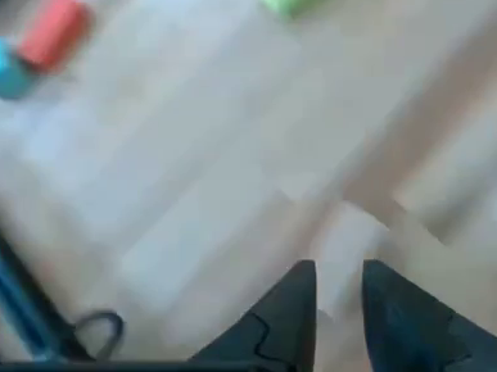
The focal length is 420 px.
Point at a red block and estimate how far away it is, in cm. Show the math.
Position in the image: (61, 25)
Edges: (33, 65), (77, 0)
Span in pixels = sqrt((77 - 33)**2 + (65 - 0)**2) = 78 px
Physical span ~ 6.3 cm
Distance = focal length * physical span / span in pixels = 420 * 6.3 / 78 = 33.9 cm
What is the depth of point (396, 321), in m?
0.076
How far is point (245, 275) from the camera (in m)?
0.284
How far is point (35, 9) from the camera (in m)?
0.357
